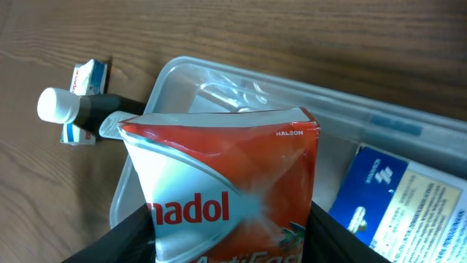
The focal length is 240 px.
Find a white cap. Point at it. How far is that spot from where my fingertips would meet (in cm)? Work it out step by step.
Where the fingertips would meet: pixel (230, 217), depth ≈ 9.5 cm
White cap: pixel (59, 101), depth ≈ 20.5 cm
Forward = object depth - fingertip depth = 20.5 - 9.5 = 11.0 cm
Right of the fingertips ≈ -15.0 cm
Down from the fingertips ≈ -6.0 cm
Total distance = sqrt(forward^2 + right^2 + down^2) = sqrt(11.0^2 + (-15.0)^2 + (-6.0)^2) = 19.5 cm
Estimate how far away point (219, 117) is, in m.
0.081
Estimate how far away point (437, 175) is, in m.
0.138
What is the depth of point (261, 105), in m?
0.223
